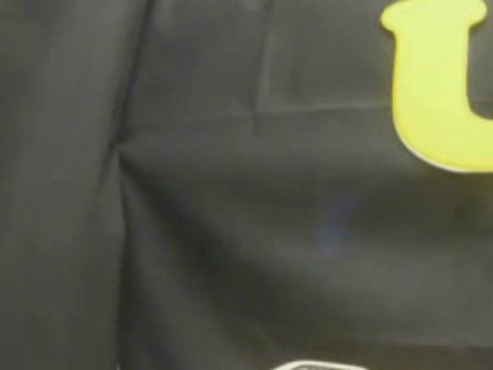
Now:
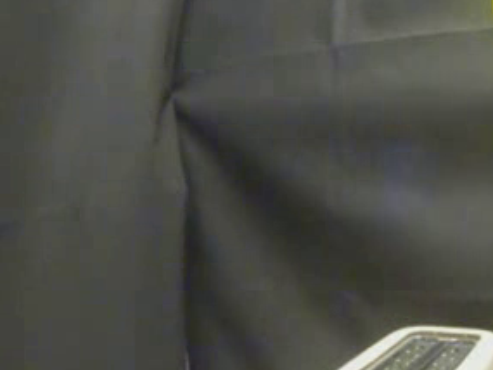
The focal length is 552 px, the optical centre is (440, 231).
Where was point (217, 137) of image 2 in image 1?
[153, 186]
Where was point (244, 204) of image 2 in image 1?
[173, 246]
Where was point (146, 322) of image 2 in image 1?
[83, 343]
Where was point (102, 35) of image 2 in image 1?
[61, 91]
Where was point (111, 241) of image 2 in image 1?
[58, 271]
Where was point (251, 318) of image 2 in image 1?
[174, 346]
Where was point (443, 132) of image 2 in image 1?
[342, 194]
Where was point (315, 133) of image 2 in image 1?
[236, 189]
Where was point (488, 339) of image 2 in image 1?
out of view
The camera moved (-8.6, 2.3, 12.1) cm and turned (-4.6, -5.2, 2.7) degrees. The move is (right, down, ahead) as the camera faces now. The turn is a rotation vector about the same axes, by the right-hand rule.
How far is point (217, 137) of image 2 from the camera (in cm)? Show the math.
In image 1: (153, 186)
Lens distortion: too large to triangulate
Estimated depth: about 79.3 cm
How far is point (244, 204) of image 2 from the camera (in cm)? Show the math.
In image 1: (173, 246)
Lens distortion: too large to triangulate
Estimated depth: about 81.3 cm
